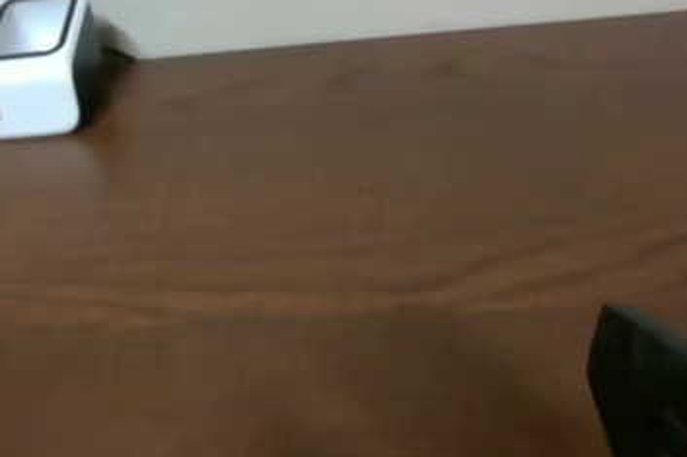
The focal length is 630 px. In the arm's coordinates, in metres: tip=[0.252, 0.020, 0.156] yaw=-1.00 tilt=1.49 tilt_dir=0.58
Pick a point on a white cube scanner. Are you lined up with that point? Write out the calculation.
White cube scanner: at (34, 82)
Going straight down, the gripper lands: below the image
Gap right in the image ~ -0.187 m
Gap up in the image ~ 0.368 m
Image right, in the arm's axes = (cos(yaw), sin(yaw)) = (cos(-1.00), sin(-1.00)) = (0.540, -0.841)
Image up, in the arm's axes = (-sin(yaw), cos(yaw)) = (0.841, 0.540)
Move = gap right * image right + gap up * image up = -0.187 * (0.540, -0.841) + 0.368 * (0.841, 0.540) = (0.209, 0.356) m
Goal = tip + move = (0.252, 0.020) + (0.209, 0.356) = (0.461, 0.376) m
Length of the move = sqrt(0.209**2 + 0.356**2) = 0.413 m
Lined up (within 0.02 m)? 0.413 >= 0.02, so no
